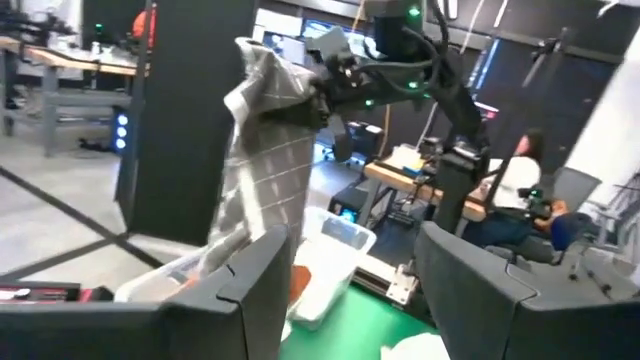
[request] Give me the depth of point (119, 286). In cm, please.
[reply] Approximately 160.6 cm.
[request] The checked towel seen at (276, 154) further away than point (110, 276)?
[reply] No.
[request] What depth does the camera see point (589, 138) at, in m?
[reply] Approximately 3.578 m.
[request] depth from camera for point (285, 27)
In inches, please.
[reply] Approximately 186.1 in.
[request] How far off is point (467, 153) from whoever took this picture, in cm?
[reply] Approximately 60.8 cm.
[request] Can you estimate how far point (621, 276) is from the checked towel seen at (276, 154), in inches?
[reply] Approximately 174.0 in.
